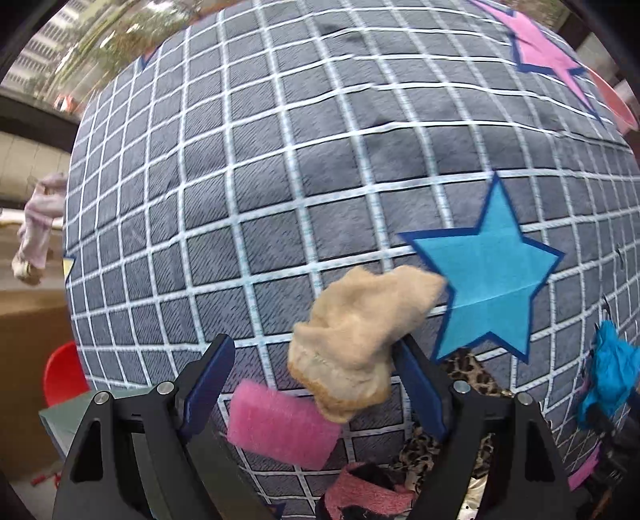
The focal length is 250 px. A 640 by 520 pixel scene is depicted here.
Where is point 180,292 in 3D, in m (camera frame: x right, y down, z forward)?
(-0.103, 0.016, 0.170)

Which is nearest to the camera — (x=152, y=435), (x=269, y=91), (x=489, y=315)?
(x=152, y=435)

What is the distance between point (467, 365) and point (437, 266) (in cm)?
7.3

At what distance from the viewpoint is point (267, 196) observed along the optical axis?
0.159 metres

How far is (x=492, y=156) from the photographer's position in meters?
0.133

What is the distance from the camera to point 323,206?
15.3 cm

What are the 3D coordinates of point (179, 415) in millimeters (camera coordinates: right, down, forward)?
(-42, 44, 58)

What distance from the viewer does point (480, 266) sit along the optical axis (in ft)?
0.453

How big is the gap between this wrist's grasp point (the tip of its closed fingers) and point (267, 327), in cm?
4.2

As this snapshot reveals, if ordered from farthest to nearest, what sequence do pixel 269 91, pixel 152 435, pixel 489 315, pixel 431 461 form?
1. pixel 269 91
2. pixel 489 315
3. pixel 431 461
4. pixel 152 435

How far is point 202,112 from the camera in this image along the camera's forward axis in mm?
167

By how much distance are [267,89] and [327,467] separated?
1.032 feet

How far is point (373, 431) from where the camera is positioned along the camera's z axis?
0.494 feet

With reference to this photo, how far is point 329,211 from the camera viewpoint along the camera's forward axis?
0.153 m

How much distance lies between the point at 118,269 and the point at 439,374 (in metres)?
0.261

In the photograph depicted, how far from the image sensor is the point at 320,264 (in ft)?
0.506

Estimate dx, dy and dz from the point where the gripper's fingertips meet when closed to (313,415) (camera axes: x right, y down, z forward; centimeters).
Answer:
(0.0, 5.7, 0.9)

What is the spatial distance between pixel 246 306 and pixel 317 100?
161mm

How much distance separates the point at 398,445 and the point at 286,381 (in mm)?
103

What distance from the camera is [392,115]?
0.474 ft

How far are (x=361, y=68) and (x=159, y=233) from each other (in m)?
0.215

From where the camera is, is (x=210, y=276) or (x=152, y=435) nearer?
(x=152, y=435)

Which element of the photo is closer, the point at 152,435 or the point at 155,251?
the point at 152,435

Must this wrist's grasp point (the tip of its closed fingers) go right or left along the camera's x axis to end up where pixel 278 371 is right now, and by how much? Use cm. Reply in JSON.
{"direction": "left", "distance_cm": 2.4}

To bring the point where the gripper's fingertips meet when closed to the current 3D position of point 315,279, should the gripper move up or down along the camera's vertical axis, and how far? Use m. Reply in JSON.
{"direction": "up", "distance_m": 0.030}

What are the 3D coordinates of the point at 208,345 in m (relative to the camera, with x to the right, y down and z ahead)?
(-0.079, 0.054, 0.166)
